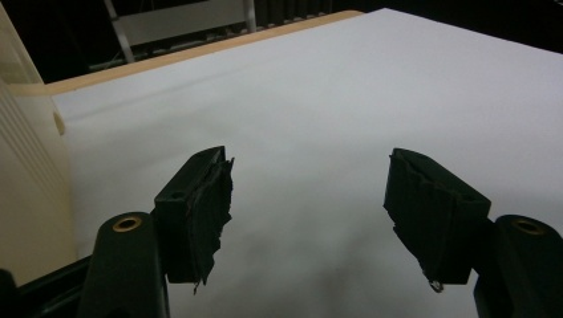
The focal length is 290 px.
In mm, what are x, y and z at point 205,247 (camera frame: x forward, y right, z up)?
(81, -22, -25)

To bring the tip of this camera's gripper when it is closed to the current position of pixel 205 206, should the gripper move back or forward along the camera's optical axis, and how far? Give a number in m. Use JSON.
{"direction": "back", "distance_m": 0.034}

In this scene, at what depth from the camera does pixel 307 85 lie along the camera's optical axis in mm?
372

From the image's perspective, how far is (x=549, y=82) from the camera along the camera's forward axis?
13.97 inches

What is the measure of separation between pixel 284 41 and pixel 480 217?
470 millimetres

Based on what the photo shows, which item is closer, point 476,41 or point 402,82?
point 402,82

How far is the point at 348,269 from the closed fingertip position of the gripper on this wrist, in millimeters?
103

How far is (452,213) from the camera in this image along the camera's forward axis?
0.240 feet

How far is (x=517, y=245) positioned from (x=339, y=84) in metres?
0.331

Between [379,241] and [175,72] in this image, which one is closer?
[379,241]

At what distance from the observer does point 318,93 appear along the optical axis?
0.356m

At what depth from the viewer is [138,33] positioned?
1.566 meters

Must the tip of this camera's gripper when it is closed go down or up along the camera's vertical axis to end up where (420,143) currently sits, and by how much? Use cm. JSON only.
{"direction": "up", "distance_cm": 2.3}

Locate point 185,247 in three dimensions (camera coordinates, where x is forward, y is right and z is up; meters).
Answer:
(0.074, -0.025, -0.023)

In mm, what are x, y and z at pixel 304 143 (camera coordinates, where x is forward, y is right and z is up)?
(284, 23, 15)

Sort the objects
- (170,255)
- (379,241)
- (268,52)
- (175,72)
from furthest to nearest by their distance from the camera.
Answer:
1. (268,52)
2. (175,72)
3. (379,241)
4. (170,255)

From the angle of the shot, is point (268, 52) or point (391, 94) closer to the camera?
point (391, 94)

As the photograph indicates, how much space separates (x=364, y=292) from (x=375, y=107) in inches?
8.39

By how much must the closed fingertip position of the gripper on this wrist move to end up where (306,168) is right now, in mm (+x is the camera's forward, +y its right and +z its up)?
(144, 12, -1)

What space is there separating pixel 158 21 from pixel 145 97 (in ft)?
4.811

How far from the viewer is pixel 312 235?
20.7 cm

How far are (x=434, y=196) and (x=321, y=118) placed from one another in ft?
0.796

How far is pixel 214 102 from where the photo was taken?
349 mm

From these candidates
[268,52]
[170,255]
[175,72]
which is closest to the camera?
[170,255]

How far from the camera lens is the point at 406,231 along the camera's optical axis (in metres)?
0.093

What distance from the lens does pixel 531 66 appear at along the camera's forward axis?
388 mm

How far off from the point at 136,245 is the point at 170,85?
365 mm
